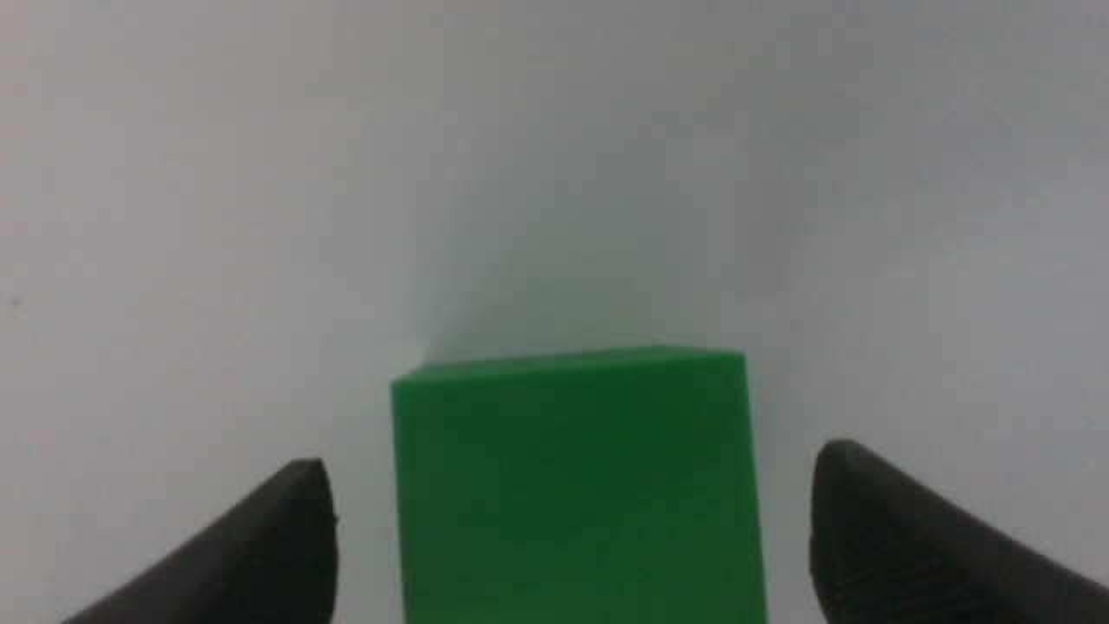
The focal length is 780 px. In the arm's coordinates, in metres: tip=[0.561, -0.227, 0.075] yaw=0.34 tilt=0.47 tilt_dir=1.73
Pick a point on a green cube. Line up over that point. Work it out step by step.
Green cube: at (576, 461)
Spot straight below the gripper: (587, 504)
Gap right in the picture ≈ -0.002 m
Gap up in the picture ≈ 0.007 m
Picture right, in the arm's axes = (cos(yaw), sin(yaw)) = (cos(0.34), sin(0.34)) = (0.943, 0.333)
Picture up, in the arm's axes = (-sin(yaw), cos(yaw)) = (-0.333, 0.943)
Move = gap right × picture right + gap up × picture up = -0.002 × (0.943, 0.333) + 0.007 × (-0.333, 0.943) = (-0.004, 0.006) m
Goal = tip + move = (0.561, -0.227) + (-0.004, 0.006) = (0.557, -0.221) m
Length of the move = √((-0.004)² + 0.006²) = 0.007 m
Lined up to begin with (within 0.02 m)? 0.007 < 0.02, so yes
